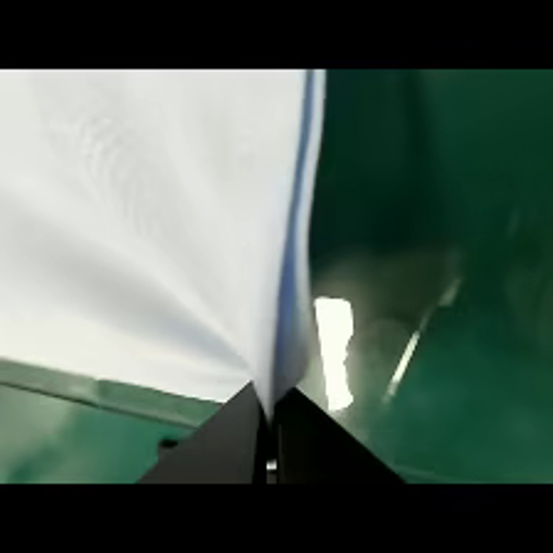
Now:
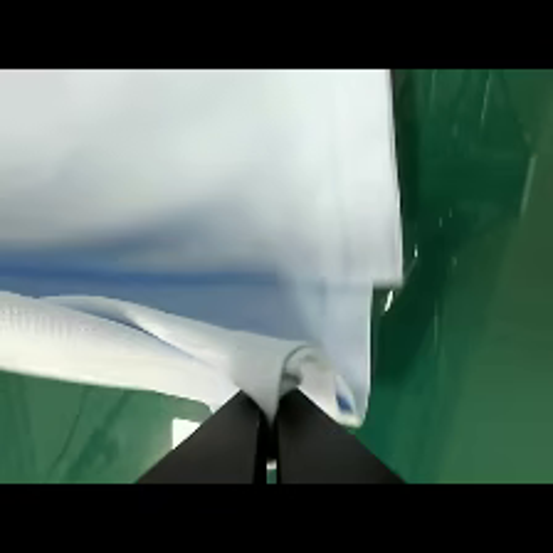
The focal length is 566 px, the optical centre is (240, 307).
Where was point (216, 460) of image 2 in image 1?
on the gripper
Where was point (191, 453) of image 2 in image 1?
on the gripper
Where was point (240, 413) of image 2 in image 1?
on the gripper
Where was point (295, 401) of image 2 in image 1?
on the gripper
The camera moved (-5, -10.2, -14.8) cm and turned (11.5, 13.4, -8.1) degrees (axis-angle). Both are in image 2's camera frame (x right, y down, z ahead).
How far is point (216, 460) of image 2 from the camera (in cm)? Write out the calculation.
Same point in image 1: it moves with the camera, so can't triangulate
Depth by eye ≈ 11.2 cm
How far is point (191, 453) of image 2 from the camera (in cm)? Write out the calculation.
Same point in image 1: it moves with the camera, so can't triangulate
Depth by eye ≈ 11.5 cm
